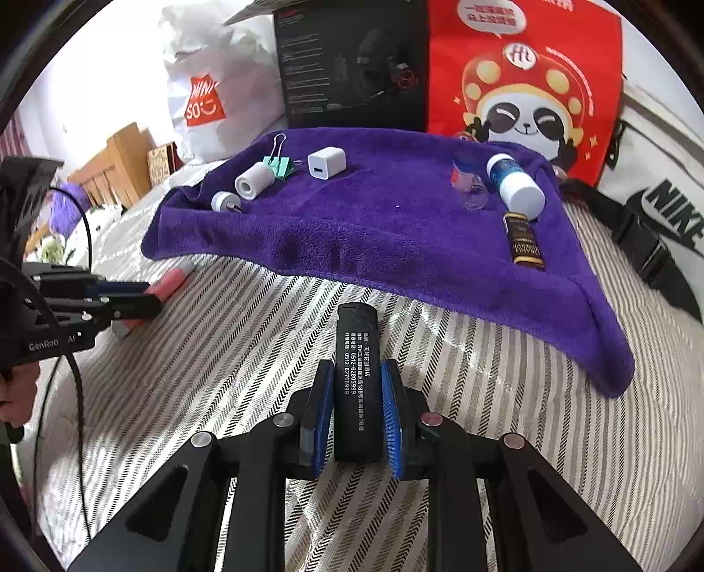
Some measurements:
<question>Check whether the distance from the camera to the surface at (384, 393) is below 4.9 cm. Yes or no?</question>
<answer>No.</answer>
<question>camera to the surface at (331, 131) distance pls
Reply in plain English.</question>
<answer>That's 28 cm.</answer>
<question>Work out how much farther the surface at (301, 166) lies from the camera than the surface at (402, 444) does. Reply in plain English.</question>
<answer>The surface at (301, 166) is farther by 22 cm.</answer>
<question>how far away is the surface at (530, 119) from the camera in this shot
Reply in plain English.</question>
<answer>20 cm, roughly.</answer>
<question>distance camera the surface at (370, 169)
Reply in plain English.</question>
<answer>About 26 cm from the camera.</answer>
<question>How far away does the surface at (460, 340) sit from the point where this was shot? Reply in plain English.</question>
<answer>It's about 13 cm away.</answer>
